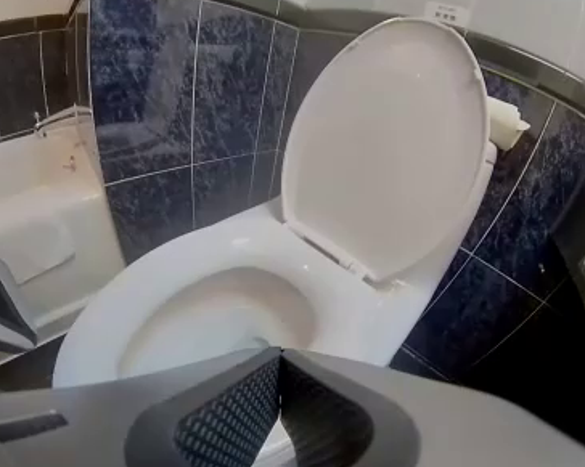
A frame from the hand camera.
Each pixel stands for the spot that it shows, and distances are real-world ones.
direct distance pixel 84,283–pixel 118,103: 51cm
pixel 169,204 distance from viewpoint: 63cm
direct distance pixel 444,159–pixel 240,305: 46cm
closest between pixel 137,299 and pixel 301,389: Pixel 301,389
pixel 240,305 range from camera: 50cm
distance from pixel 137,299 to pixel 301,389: 33cm
